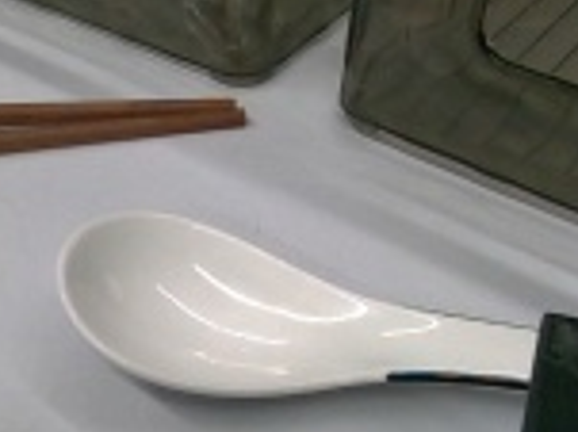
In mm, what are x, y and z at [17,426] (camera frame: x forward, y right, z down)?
(156, -54, 42)

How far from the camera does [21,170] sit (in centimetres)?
21.6

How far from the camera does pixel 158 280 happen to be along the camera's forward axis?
0.170m

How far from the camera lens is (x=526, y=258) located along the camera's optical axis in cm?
19.7

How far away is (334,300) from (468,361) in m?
0.028

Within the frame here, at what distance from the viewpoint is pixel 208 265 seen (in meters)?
0.174

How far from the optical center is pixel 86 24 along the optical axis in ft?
0.883

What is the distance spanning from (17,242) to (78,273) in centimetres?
4.1

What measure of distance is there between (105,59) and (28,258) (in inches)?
3.37

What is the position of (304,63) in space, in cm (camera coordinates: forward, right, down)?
(25.4, 0.3, -4.4)

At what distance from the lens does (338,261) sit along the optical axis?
0.193 m

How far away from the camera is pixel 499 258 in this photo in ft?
0.646

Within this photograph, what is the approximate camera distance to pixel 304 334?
0.168 metres

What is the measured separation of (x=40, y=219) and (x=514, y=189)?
0.379 feet

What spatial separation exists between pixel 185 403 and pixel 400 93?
97 millimetres

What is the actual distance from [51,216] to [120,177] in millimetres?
22

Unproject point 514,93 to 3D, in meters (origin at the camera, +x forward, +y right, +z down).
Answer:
(0.198, 0.048, -0.026)

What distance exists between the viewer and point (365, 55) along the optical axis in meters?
0.216
